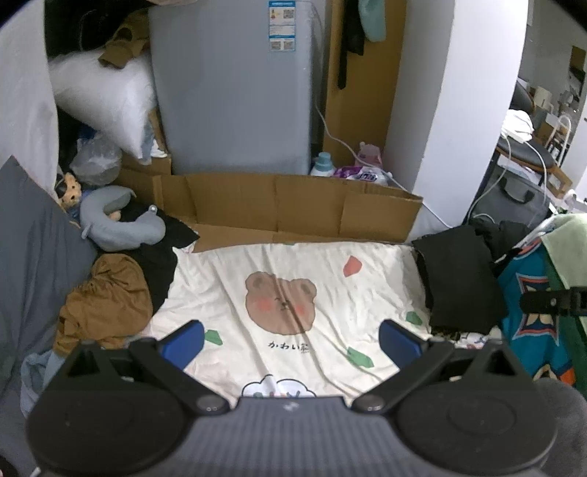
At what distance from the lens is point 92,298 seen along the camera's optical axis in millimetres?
556

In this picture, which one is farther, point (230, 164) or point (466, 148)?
point (230, 164)

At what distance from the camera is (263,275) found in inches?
31.37

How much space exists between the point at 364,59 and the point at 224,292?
87.6cm

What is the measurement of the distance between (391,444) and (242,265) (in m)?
0.790

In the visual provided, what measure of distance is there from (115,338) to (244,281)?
39.5 cm

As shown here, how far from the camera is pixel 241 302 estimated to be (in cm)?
73.4

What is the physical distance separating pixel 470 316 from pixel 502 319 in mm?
124

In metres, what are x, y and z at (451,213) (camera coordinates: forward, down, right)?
(0.792, -0.156, 0.527)

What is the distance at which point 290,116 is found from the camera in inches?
26.51

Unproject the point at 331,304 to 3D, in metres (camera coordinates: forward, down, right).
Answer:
(0.731, 0.119, 0.106)

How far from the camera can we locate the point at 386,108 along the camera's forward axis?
0.833 metres

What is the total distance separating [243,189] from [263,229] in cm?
16.3

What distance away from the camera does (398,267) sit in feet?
2.674

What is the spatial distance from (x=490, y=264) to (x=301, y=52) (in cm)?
83.8

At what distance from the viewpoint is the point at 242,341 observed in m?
0.659

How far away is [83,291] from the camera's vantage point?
545 mm

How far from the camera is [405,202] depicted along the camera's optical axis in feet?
2.474

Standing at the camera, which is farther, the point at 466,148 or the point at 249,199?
the point at 249,199

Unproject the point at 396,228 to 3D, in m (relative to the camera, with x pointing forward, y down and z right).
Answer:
(0.843, -0.105, 0.337)

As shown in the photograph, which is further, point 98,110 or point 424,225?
point 424,225
